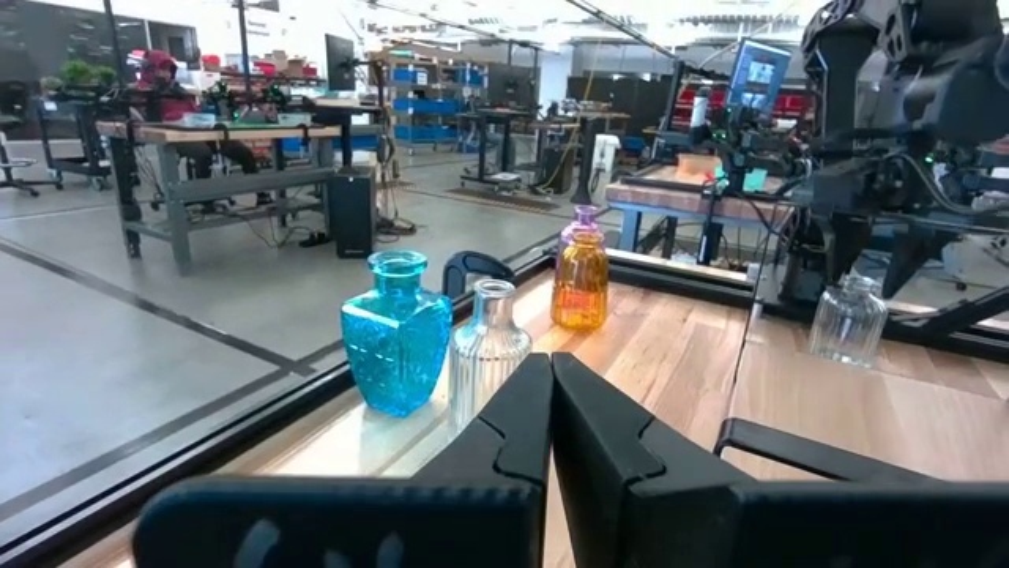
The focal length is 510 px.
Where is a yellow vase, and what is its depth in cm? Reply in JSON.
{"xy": [579, 278], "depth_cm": 59.1}
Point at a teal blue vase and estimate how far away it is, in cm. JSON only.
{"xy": [398, 317], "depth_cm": 38.5}
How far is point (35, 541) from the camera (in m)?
0.271
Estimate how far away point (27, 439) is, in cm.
175.1
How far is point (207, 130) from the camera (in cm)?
313.7
